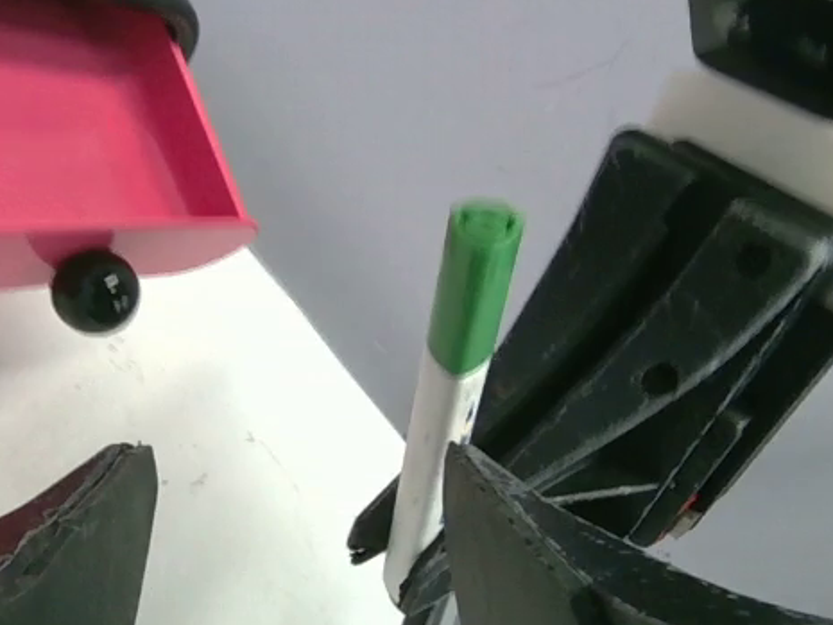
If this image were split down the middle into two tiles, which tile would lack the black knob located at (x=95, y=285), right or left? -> Right.
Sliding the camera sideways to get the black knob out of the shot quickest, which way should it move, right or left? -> Right.
